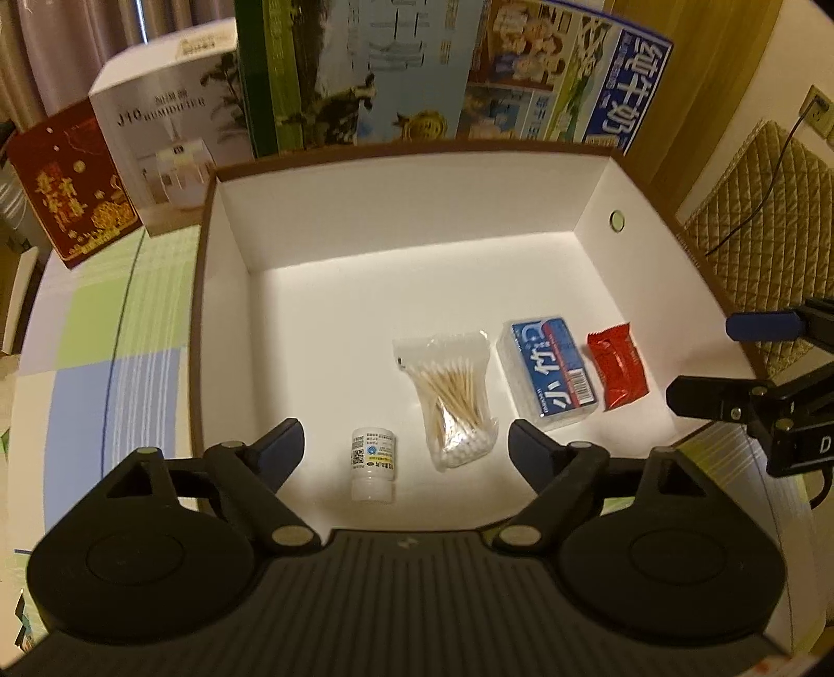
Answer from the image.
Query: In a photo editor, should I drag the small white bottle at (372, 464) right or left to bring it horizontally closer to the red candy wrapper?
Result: right
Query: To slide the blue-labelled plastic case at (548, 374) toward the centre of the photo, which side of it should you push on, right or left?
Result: right
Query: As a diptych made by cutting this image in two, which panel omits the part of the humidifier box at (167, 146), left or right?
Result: right
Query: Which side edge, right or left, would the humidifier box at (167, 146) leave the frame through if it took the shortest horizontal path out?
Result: left
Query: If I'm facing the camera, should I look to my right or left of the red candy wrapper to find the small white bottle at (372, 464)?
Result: right
